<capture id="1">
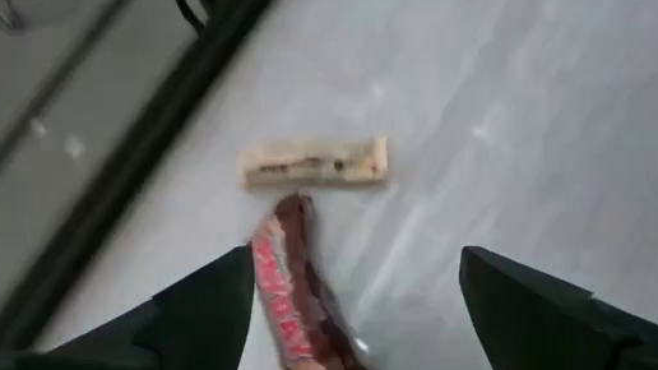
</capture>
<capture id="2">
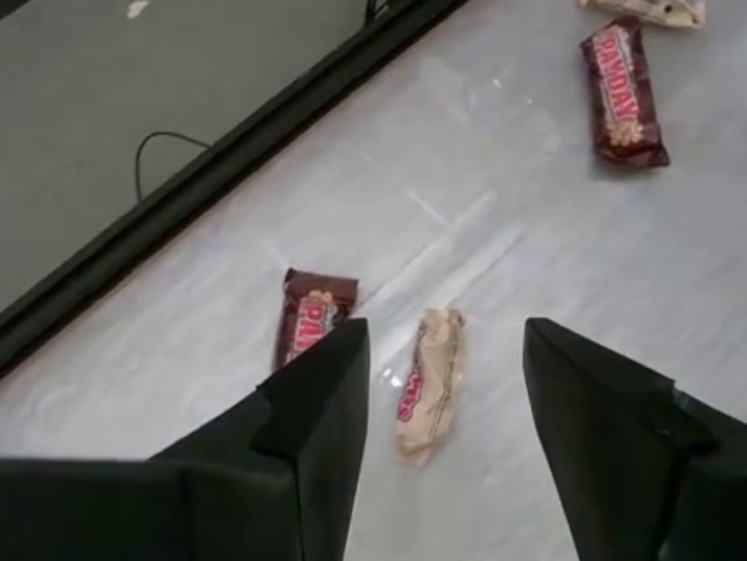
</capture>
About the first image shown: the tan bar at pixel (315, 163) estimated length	7 centimeters
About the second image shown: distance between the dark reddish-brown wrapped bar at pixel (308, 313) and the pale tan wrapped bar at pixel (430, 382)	7 centimeters
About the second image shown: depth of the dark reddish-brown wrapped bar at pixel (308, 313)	29 centimeters
